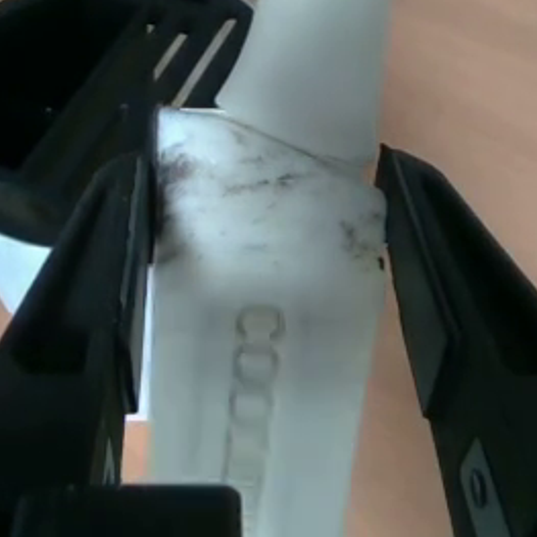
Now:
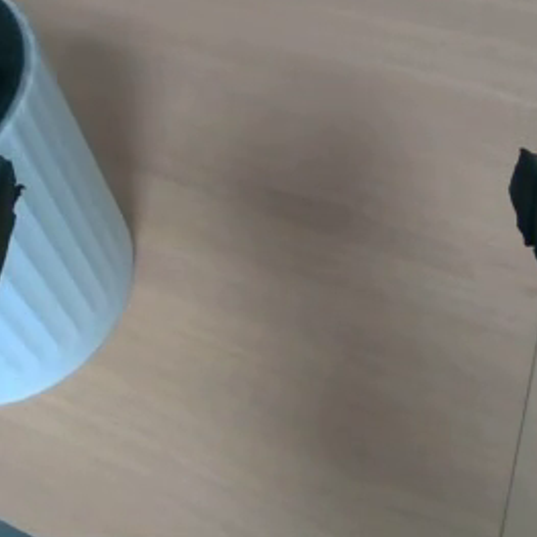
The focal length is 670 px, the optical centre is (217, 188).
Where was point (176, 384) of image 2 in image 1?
hidden
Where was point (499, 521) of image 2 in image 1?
out of view
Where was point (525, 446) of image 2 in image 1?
out of view
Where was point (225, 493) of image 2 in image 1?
out of view
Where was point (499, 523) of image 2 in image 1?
out of view
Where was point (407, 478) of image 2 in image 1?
out of view
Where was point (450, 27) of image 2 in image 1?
out of view
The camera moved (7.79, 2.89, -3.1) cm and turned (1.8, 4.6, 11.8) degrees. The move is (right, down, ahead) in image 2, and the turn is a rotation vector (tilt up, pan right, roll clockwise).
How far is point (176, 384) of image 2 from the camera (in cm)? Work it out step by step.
In image 1: hidden, so can't triangulate
Depth ≈ 37.2 cm
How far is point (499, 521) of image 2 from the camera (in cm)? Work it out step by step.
In image 1: out of view, so can't triangulate
Depth ≈ 31.9 cm
